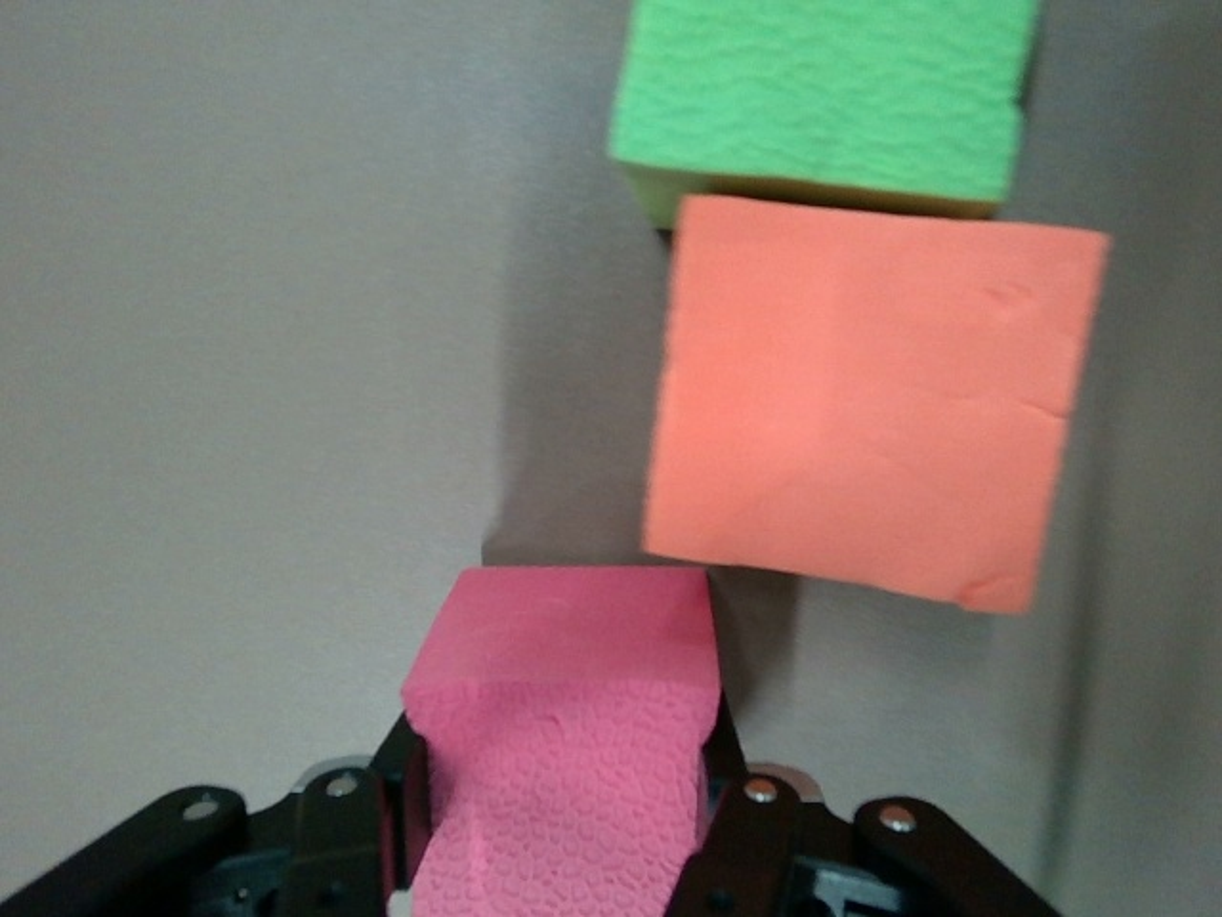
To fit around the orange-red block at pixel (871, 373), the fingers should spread 6.2 centimeters.
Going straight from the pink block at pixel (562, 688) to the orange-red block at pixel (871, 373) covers 7.3 centimeters.
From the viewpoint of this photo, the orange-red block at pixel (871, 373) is 11.3 centimeters away.
